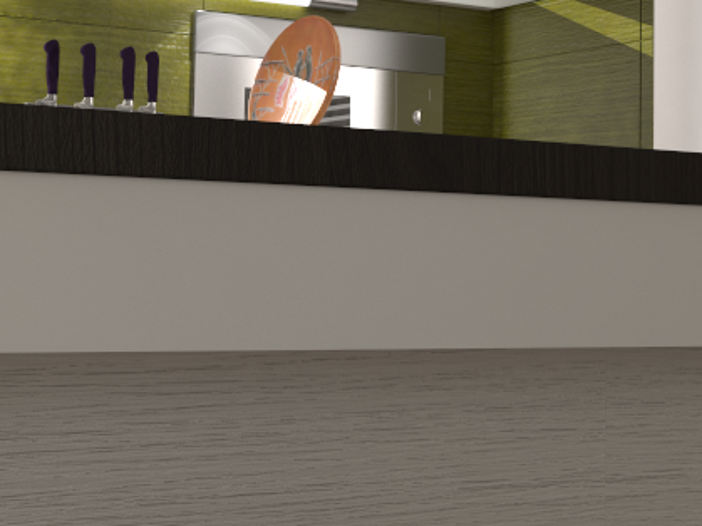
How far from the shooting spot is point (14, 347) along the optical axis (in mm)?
1156

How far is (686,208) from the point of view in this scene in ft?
4.99

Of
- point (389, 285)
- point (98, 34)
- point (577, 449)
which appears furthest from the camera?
point (98, 34)

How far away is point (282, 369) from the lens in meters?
1.52

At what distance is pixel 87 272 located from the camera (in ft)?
3.89

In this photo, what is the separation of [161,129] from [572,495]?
29.1 inches

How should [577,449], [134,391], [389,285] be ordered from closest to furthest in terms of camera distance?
[389,285] → [134,391] → [577,449]

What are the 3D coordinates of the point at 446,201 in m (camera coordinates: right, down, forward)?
(0.09, -0.06, 1.37)

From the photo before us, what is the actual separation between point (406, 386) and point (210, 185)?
0.44m

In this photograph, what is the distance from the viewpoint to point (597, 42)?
131 inches

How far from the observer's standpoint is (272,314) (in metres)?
1.27

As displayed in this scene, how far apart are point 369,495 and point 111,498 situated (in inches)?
11.4

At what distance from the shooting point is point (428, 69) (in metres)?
3.53

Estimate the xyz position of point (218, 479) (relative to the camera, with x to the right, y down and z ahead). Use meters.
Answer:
(-0.13, 0.21, 1.48)

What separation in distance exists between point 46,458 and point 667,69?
2.14 m

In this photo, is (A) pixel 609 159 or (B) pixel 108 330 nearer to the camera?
(B) pixel 108 330

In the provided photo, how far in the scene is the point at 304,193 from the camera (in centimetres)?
129

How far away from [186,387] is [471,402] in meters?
0.34

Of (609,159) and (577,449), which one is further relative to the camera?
(577,449)

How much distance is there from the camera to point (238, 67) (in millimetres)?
3273

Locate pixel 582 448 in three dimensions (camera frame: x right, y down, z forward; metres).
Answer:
(0.26, 0.21, 1.72)

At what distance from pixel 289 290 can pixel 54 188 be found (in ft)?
0.75

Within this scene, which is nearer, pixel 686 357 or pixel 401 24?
pixel 686 357
